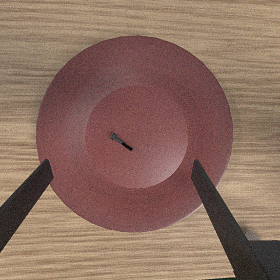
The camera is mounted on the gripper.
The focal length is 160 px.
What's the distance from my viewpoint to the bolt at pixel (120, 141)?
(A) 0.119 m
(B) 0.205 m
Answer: B
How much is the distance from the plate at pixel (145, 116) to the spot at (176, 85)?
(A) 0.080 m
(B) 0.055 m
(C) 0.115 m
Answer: B
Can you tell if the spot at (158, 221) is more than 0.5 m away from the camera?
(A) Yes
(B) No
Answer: B
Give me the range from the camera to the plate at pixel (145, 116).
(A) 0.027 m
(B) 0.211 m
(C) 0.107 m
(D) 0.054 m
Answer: B
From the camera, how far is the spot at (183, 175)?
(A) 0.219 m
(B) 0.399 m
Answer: A
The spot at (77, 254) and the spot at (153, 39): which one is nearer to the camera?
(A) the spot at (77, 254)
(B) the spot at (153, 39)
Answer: B
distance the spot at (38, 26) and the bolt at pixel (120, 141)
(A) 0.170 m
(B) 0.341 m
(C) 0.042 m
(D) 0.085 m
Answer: A
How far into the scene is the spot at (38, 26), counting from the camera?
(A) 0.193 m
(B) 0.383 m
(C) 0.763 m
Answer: A
